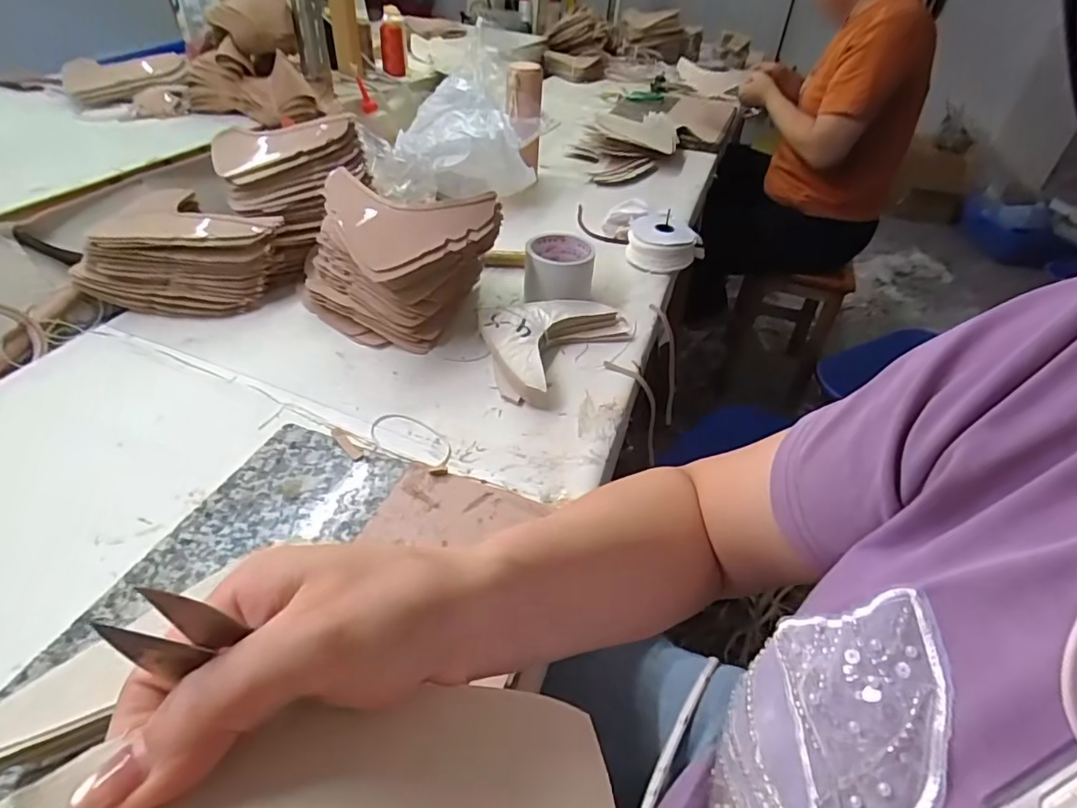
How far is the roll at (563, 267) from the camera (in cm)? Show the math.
Edges: (524, 267), (593, 267)
Actual size: about 9.2 cm
Apparent size = 593 - 524 = 69 px
Focal length: about 560 px
Distance = focal length * actual size / apparent size = 560 * 9.2 / 69 = 74.7 cm
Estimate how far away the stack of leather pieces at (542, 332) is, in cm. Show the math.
Edges: (480, 332), (634, 332)
Actual size: about 18.3 cm
Apparent size = 634 - 480 = 154 px
Distance = focal length * actual size / apparent size = 560 * 18.3 / 154 = 66.5 cm
